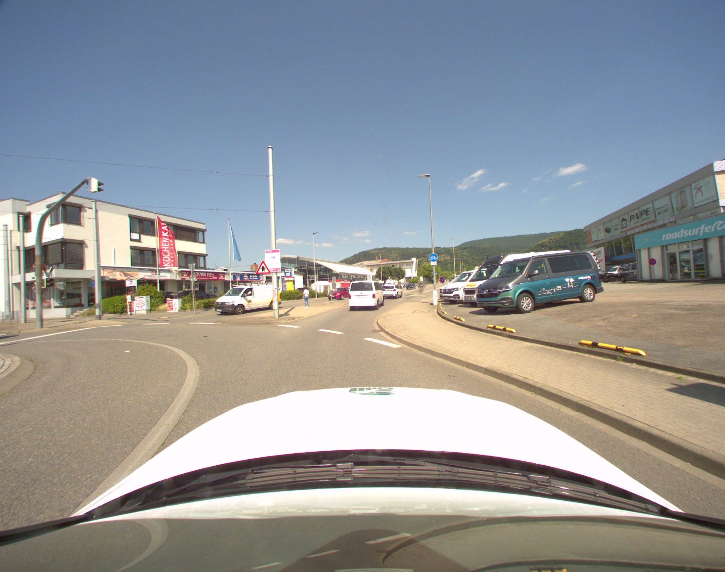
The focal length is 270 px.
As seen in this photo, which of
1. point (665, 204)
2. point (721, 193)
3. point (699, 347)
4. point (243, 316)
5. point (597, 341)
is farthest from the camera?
point (665, 204)

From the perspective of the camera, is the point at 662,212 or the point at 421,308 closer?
the point at 421,308

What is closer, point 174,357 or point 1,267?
point 174,357

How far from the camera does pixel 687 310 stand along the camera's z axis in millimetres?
6349

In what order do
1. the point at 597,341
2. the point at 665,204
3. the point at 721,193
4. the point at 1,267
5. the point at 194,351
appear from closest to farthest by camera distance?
the point at 597,341 → the point at 194,351 → the point at 721,193 → the point at 1,267 → the point at 665,204

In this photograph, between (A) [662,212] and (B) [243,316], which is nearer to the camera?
(B) [243,316]

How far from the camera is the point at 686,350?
424 centimetres

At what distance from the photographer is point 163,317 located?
1864cm

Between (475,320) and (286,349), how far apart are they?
6013mm

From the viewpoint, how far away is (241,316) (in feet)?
57.3

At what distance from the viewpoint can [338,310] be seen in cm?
1859

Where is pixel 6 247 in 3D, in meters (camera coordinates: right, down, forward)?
(-36.62, -3.69, 27.54)

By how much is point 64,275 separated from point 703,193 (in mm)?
61203

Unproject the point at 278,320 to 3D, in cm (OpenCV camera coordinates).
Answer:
(-465, 183, 1408)

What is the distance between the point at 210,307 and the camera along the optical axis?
74.1 ft

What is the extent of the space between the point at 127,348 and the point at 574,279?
14707 mm

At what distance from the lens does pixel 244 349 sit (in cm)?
725

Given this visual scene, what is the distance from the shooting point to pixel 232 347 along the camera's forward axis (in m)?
7.59

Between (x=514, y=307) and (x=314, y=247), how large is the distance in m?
32.2

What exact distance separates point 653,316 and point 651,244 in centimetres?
2419

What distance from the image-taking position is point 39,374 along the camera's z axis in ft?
17.4

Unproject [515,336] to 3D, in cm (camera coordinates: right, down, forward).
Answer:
(351, 122, 643)

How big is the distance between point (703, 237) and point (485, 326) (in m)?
23.2
